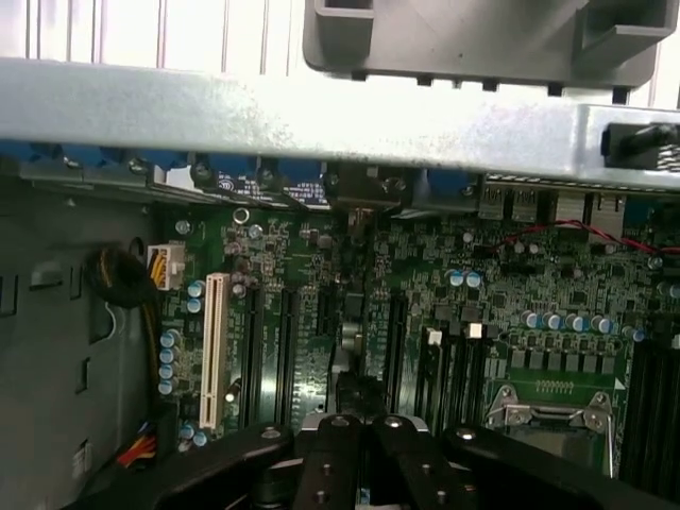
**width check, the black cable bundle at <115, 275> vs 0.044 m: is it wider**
no

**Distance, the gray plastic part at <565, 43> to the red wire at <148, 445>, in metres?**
approx. 0.328 m

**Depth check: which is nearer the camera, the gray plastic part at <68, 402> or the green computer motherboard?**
the gray plastic part

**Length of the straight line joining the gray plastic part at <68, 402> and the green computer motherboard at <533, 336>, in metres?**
approx. 0.237 m

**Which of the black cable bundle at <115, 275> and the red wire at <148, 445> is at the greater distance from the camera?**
the red wire

